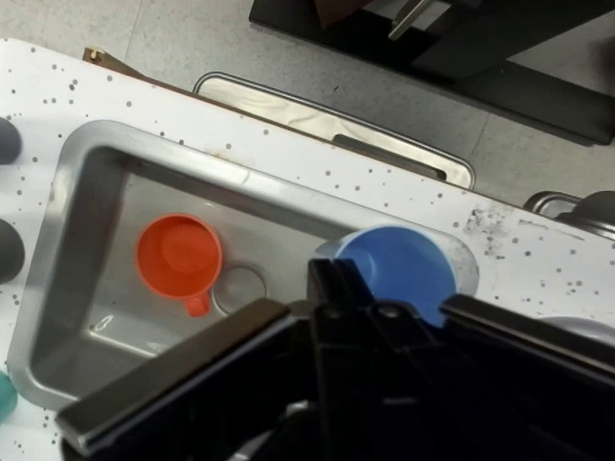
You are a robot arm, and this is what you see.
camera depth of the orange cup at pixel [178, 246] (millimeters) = 358
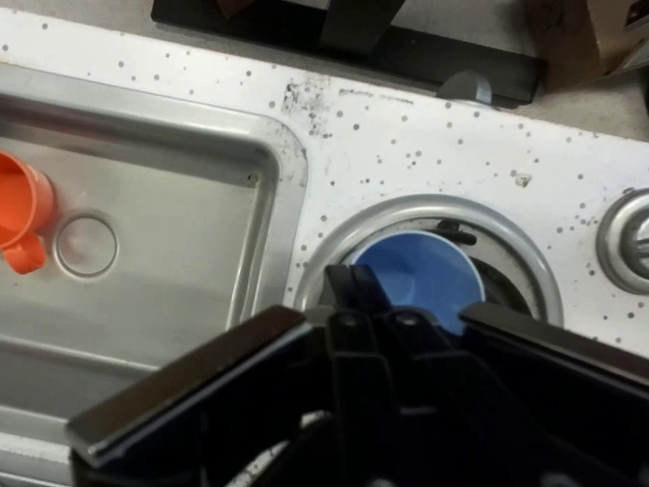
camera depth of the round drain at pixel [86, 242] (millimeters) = 328
